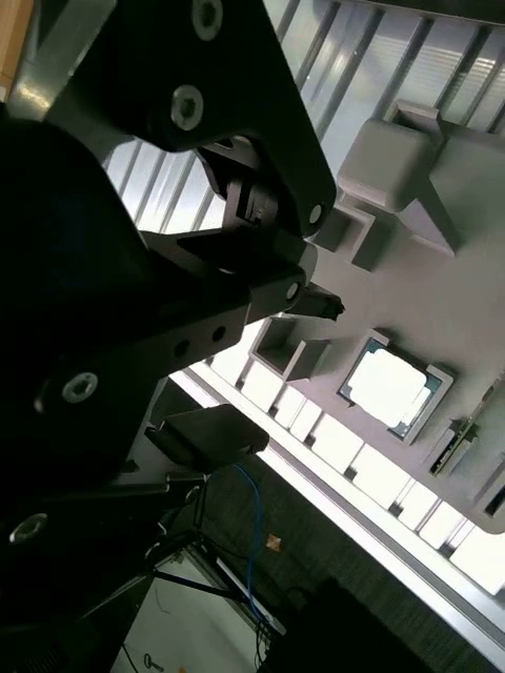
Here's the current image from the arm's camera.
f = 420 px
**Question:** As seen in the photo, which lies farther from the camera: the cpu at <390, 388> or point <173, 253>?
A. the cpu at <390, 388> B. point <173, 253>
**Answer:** A. the cpu at <390, 388>

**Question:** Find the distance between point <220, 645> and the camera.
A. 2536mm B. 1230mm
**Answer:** B. 1230mm

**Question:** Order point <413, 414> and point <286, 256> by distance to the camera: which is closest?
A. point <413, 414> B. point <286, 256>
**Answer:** B. point <286, 256>

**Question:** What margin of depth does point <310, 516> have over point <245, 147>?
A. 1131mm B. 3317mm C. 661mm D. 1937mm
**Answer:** A. 1131mm

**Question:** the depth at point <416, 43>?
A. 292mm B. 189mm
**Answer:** A. 292mm

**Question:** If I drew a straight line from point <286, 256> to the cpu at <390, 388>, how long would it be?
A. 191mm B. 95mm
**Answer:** A. 191mm

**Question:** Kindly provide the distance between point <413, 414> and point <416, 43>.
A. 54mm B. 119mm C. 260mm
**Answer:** C. 260mm

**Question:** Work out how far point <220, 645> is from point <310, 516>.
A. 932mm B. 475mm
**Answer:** B. 475mm

